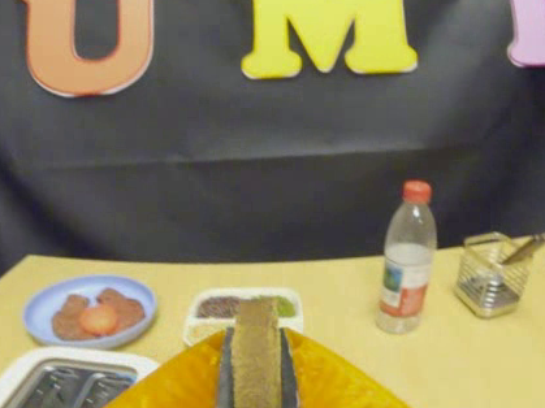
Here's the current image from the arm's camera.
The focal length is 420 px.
### Straight-line distance, the spot at (436, 44) to the spot at (301, 241) (millimeters)? Format: JSON
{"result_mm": 548}

### Tell me the distance from the viewpoint to the spot at (138, 48). Give it in millimeters. Format: JSON
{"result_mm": 730}

### Could you work out the distance between the spot at (138, 48) and the spot at (310, 226) (millimeters)? Format: JSON
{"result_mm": 534}

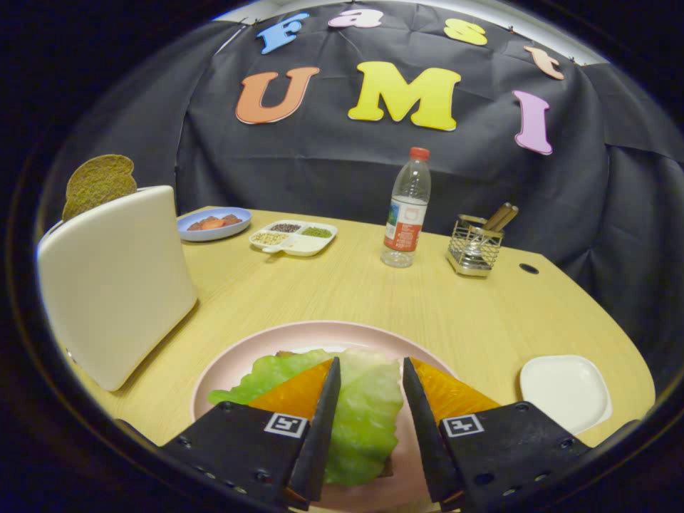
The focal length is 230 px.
### Straight-line distance, the spot at (414, 92) to the spot at (270, 167) (millimeters)? Format: JSON
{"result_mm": 577}

### Tell me the distance from the viewpoint to the spot at (518, 333). Give it in millimeters. Format: JSON
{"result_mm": 225}

### Could you work out the distance between the spot at (402, 203) and the spot at (263, 212) (millimeters)? Format: JSON
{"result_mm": 515}

